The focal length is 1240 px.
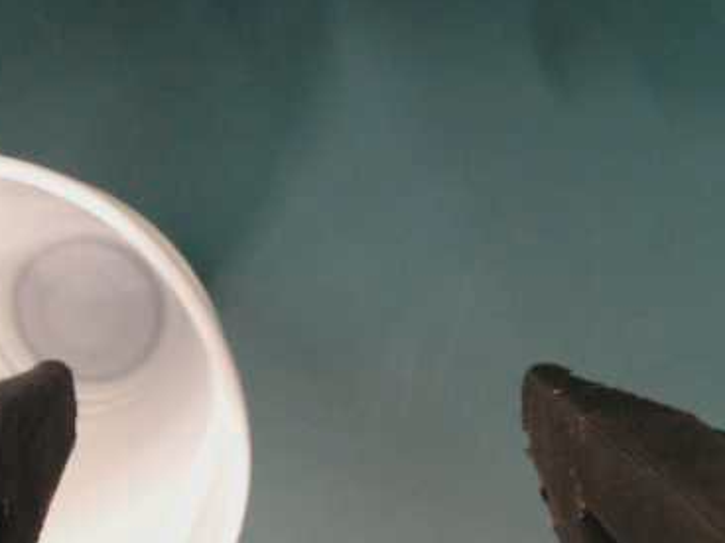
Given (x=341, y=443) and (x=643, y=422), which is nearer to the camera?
(x=643, y=422)

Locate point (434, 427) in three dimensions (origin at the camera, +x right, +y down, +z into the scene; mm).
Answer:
(13, 29, 231)

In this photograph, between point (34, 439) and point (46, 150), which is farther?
point (46, 150)

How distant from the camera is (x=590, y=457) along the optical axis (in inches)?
4.03

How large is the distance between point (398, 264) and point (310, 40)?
4.2 centimetres

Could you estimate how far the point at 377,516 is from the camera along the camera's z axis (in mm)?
235

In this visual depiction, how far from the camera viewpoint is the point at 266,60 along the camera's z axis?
220 millimetres

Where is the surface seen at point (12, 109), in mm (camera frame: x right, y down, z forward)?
(-62, -29, 223)

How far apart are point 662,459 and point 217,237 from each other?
14.8cm

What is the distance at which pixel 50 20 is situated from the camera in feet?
0.72

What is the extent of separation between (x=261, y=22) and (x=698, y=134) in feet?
0.26

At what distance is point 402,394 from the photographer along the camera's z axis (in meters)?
0.23

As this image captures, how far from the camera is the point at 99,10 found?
0.22 metres

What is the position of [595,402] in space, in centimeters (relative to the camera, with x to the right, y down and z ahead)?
(2.0, 1.1, 10.7)

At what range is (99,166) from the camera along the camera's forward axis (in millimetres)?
224

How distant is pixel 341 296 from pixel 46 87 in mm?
64

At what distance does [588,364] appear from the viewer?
0.23m

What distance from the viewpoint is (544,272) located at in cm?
22.5

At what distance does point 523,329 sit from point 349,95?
5.3 cm

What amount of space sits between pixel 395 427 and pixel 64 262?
68mm
